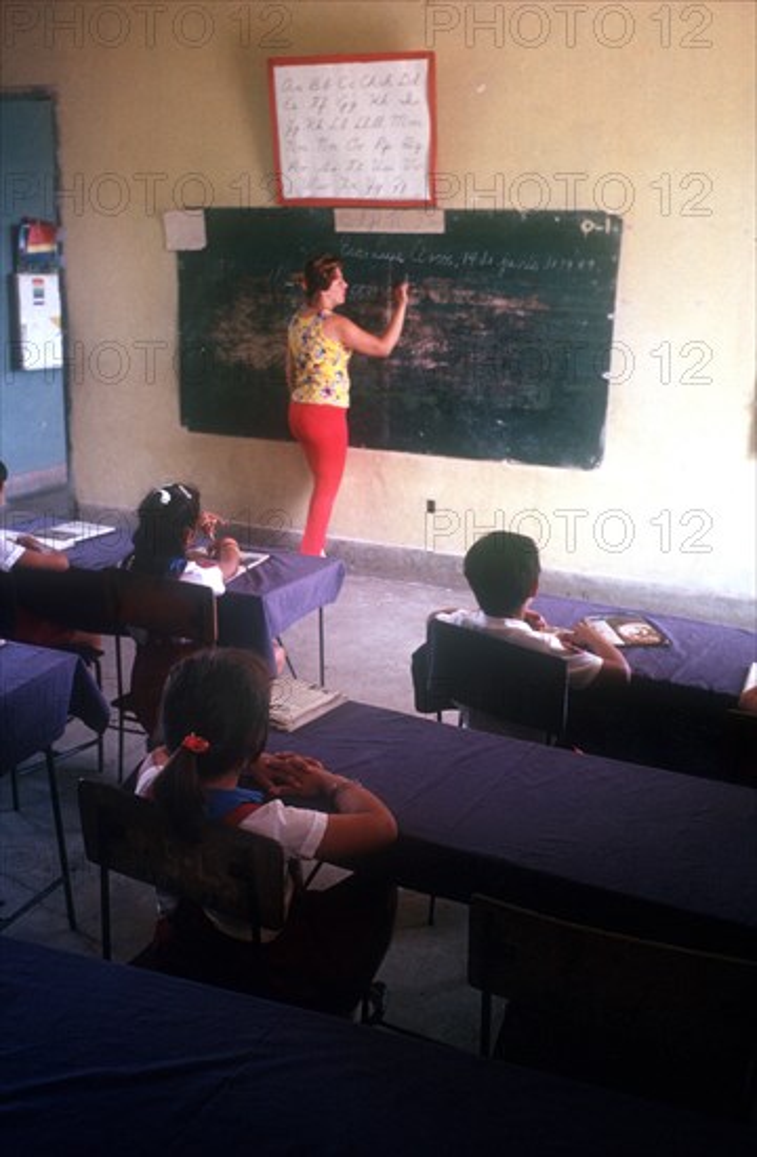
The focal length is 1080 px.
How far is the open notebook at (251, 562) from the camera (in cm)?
382.6
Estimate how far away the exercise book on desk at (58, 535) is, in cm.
397.3
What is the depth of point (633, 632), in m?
3.10
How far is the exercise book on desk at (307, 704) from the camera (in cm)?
250.2
